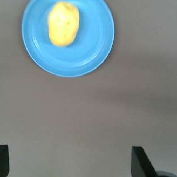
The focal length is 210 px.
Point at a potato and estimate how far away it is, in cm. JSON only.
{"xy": [62, 24], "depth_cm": 40.8}
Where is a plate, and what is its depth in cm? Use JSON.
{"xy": [94, 44], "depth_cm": 48.0}
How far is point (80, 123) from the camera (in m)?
0.557
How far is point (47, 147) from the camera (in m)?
0.584
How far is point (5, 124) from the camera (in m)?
0.559
